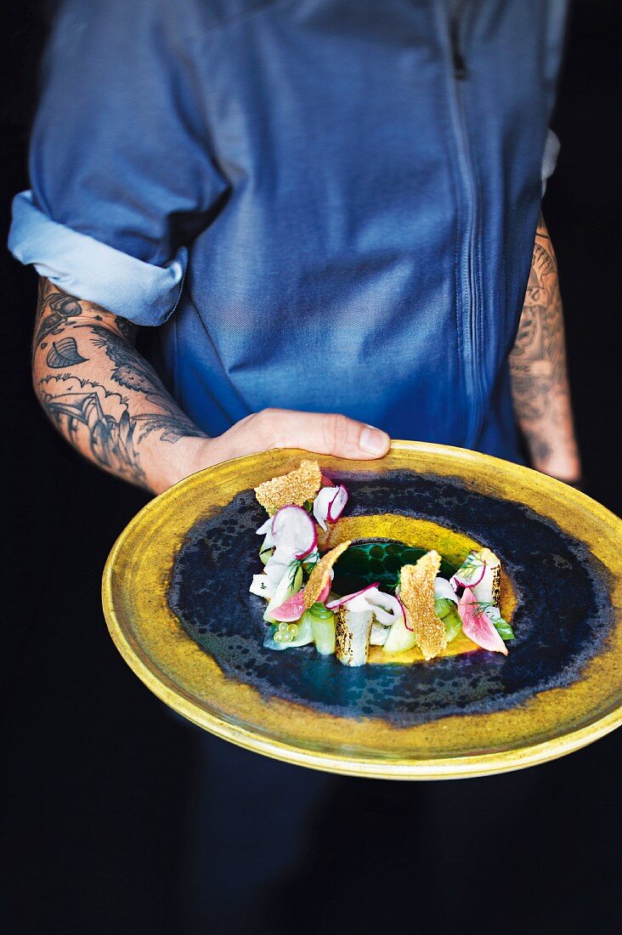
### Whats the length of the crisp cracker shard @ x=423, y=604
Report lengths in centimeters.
5.6 cm

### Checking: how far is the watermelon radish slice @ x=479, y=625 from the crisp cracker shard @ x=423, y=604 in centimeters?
3.7 cm

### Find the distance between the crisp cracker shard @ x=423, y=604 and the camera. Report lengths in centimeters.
70.2 cm

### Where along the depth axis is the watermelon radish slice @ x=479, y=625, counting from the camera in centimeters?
71.5 cm

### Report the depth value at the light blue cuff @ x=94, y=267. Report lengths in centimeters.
86.6 cm

